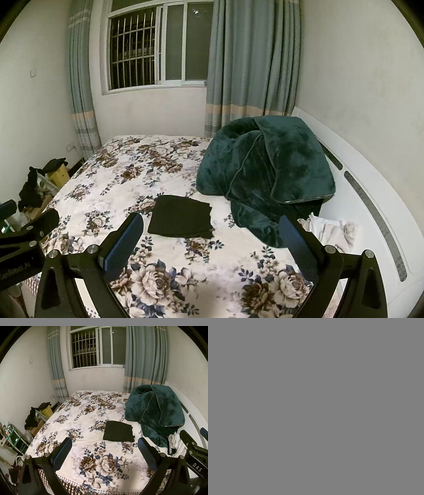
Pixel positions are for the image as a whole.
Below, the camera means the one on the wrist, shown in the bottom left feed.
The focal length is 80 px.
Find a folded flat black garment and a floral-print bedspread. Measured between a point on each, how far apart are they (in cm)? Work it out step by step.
Folded flat black garment: at (118, 433), depth ~ 83.9 cm
Floral-print bedspread: at (80, 417), depth ~ 104.1 cm
Difference across the image ~ 50.4 cm
Depth difference = 104.1 - 83.9 = 20.2 cm
Distance = sqrt(difference across the image**2 + depth difference**2) = sqrt(50.4**2 + 20.2**2) = 54.3 cm
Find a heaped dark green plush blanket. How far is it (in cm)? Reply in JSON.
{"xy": [156, 410], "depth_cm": 82.7}
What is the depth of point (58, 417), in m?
1.038
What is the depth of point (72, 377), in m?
1.684
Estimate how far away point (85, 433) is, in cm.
84.0
